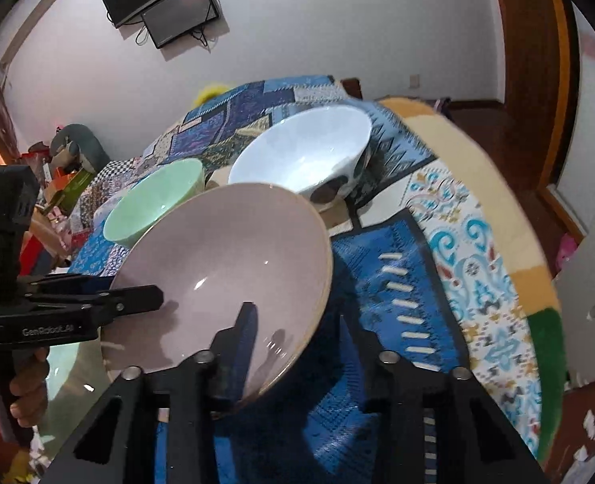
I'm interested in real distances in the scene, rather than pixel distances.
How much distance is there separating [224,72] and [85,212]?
42.07 inches

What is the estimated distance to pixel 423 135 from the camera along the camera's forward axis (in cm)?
19.4

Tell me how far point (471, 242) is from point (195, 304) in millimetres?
199

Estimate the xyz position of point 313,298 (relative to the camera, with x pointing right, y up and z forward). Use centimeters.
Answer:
(0.8, -2.8, 12.2)

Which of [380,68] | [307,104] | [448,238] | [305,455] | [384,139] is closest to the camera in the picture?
[305,455]

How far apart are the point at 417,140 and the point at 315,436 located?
0.235 meters

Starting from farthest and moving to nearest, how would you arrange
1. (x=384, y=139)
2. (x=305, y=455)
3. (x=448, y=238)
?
1. (x=384, y=139)
2. (x=448, y=238)
3. (x=305, y=455)

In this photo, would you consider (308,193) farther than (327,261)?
Yes

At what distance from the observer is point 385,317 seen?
0.424 feet

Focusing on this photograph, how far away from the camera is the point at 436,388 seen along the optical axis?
60 millimetres

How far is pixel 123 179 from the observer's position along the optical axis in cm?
80.8

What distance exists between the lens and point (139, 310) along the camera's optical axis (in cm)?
15.0

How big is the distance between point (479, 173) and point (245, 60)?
1.464 m

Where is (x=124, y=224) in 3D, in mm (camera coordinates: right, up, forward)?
(-225, 24, 266)

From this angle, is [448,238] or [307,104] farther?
[307,104]

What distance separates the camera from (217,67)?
113.0 centimetres

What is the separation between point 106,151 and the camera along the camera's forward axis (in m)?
1.344

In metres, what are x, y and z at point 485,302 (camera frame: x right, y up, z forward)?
(0.108, -0.033, 0.109)

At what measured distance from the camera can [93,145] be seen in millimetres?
1181

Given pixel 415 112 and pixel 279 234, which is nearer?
pixel 279 234

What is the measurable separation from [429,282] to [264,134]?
234 millimetres

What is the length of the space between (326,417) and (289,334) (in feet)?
0.164

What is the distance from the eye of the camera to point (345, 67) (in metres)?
1.211
